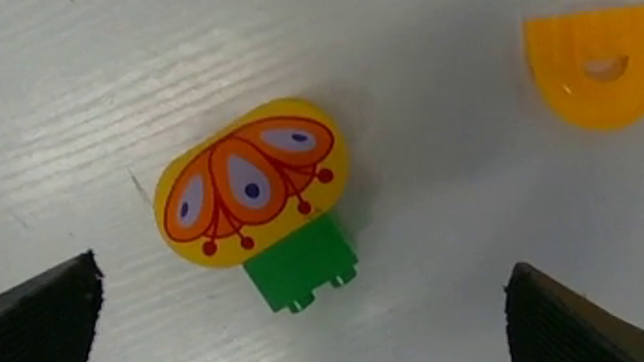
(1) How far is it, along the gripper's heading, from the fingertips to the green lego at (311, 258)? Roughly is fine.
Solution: about 2 in
